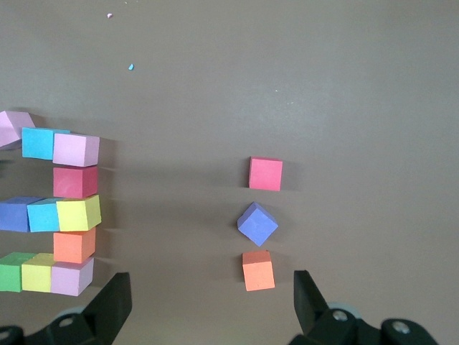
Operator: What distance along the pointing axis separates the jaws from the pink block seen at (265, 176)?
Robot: 37.9 cm
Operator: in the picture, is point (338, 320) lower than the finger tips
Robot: yes
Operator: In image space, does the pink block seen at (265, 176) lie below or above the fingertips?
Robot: above
